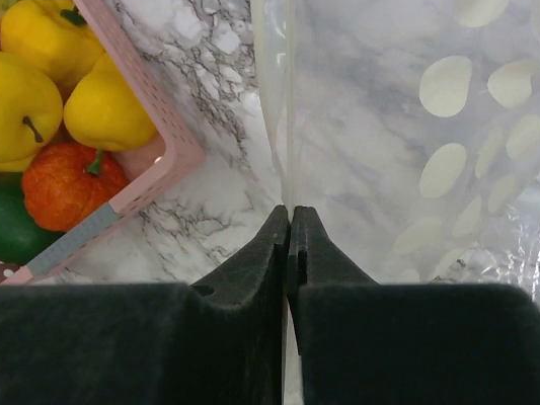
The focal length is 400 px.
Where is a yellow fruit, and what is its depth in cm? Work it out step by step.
Position in the image: (105, 118)
Opposite edges: (81, 81), (125, 150)
Size in pixels = √((125 - 81)² + (150 - 81)²) = 82 px
Real size ≈ 6.2 cm
Distance from the camera = focal length · real size / size in pixels = 400 · 6.2 / 82 = 30.2 cm
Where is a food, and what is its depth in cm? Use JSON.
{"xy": [22, 98], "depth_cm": 27.5}
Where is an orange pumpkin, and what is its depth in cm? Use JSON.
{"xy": [72, 177], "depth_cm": 30.4}
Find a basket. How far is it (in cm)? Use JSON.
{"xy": [155, 166], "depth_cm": 27.8}
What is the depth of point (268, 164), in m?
0.355
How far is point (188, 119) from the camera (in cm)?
36.8
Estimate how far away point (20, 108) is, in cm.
27.6
